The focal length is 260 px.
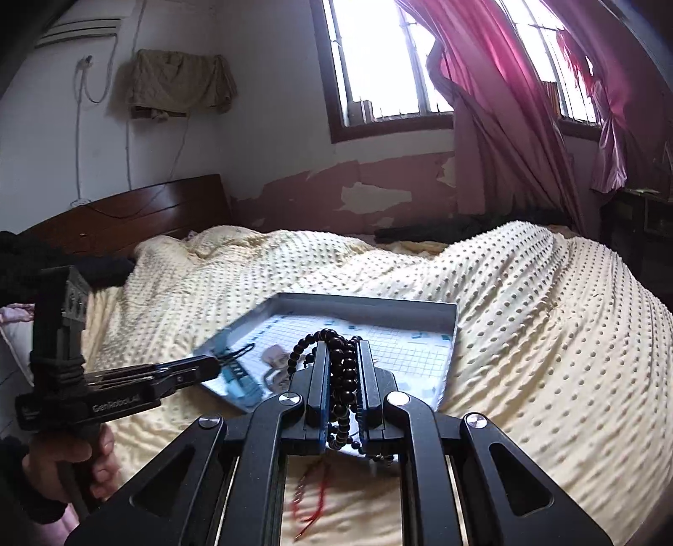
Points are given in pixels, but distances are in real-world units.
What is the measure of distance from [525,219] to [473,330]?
934 millimetres

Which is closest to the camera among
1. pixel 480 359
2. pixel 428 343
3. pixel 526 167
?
pixel 480 359

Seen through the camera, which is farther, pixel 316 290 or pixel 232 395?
pixel 316 290

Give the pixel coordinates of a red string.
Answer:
(313, 496)

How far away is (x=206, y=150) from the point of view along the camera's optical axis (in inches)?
56.44

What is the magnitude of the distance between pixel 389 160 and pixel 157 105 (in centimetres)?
137.6

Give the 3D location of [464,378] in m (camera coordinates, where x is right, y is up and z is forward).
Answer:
(0.135, -0.102, 0.240)

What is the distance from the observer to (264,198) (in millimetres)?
1547

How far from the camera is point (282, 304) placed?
1.635 ft

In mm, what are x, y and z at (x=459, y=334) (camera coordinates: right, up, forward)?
(161, -68, 311)

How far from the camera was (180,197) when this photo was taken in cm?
129.7

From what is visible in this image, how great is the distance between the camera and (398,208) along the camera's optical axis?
4.047 feet

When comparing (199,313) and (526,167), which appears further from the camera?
(526,167)

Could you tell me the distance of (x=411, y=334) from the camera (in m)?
0.346

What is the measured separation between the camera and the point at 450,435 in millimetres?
64

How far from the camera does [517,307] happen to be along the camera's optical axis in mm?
293

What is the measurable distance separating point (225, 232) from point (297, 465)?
106.4 centimetres

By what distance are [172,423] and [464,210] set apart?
1214 millimetres
